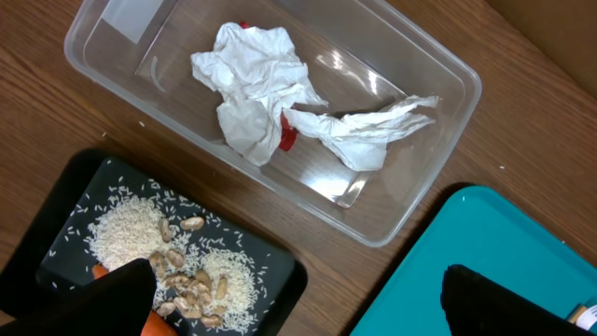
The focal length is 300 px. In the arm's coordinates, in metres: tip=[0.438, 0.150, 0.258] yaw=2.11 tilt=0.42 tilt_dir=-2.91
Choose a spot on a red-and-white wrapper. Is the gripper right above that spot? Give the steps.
Red-and-white wrapper: at (287, 139)
Going straight down, the gripper lands at: (269, 188)
Offset right in the image ≈ 0.019 m
Offset up in the image ≈ 0.053 m
Image right, in the arm's axes = (cos(yaw), sin(yaw)) = (cos(2.11), sin(2.11)) = (-0.513, 0.858)
Image up, in the arm's axes = (-sin(yaw), cos(yaw)) = (-0.858, -0.513)
Move = offset right * image right + offset up * image up = 0.019 * (-0.513, 0.858) + 0.053 * (-0.858, -0.513) = (-0.055, -0.011) m
Target = tip + move = (0.438, 0.150) + (-0.055, -0.011) = (0.383, 0.139) m
Length of the move = sqrt((-0.055)^2 + (-0.011)^2) = 0.056 m
Lined up (within 0.02 m)? 0.056 >= 0.02, so no
